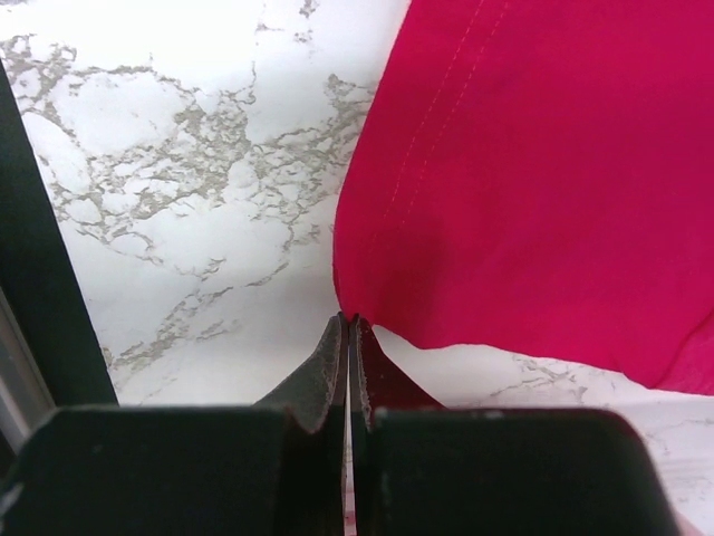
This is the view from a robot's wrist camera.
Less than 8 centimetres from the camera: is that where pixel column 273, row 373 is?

no

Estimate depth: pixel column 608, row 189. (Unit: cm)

roughly 14.6 centimetres

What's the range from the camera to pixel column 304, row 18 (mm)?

roughly 109 millimetres

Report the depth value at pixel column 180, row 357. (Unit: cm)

roughly 17.0 centimetres

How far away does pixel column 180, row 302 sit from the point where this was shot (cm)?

roughly 15.5 centimetres

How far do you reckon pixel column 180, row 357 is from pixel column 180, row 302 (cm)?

roughly 2.8 centimetres

